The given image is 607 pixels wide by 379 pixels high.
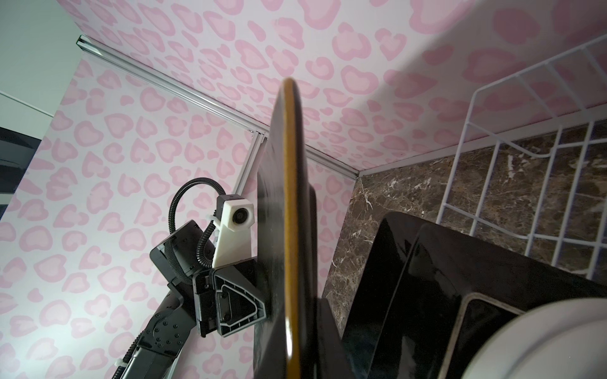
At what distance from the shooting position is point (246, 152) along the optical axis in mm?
757

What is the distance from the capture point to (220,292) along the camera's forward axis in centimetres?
23.3

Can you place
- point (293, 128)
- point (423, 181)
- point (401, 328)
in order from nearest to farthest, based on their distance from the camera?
point (293, 128), point (401, 328), point (423, 181)

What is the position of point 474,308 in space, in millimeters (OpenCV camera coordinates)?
(122, 77, 149)

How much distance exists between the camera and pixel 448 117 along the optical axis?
39.9 cm

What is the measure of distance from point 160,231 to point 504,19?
0.87m

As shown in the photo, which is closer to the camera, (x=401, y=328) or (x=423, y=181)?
(x=401, y=328)

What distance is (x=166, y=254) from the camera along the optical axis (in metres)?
0.29

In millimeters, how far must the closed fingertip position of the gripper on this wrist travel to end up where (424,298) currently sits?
118

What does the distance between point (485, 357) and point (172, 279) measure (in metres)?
0.35

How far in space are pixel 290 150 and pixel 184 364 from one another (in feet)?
2.94

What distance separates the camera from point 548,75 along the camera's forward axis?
269mm

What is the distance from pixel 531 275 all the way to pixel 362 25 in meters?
0.33

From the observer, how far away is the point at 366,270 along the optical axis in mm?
226

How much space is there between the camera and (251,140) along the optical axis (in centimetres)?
76.1

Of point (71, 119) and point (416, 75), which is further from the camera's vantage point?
point (71, 119)

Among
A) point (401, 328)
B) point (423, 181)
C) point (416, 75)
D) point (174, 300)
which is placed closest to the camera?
point (401, 328)

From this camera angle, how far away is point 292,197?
6.6cm

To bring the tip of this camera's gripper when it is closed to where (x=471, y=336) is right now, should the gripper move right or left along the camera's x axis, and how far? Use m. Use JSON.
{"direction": "right", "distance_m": 0.118}

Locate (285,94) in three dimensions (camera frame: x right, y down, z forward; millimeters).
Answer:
(-5, -31, 73)

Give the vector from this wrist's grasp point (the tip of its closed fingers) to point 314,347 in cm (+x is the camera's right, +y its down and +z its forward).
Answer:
(0.4, -0.3, -2.7)

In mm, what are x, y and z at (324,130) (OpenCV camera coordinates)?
(70, -166, 627)

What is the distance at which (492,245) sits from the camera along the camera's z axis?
0.543ft

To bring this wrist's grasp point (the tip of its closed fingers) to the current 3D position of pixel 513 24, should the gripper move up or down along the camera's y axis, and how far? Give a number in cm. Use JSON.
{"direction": "up", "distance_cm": 22.5}

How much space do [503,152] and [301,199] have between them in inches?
17.47

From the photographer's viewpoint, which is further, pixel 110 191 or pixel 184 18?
pixel 110 191

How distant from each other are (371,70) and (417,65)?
0.07 m
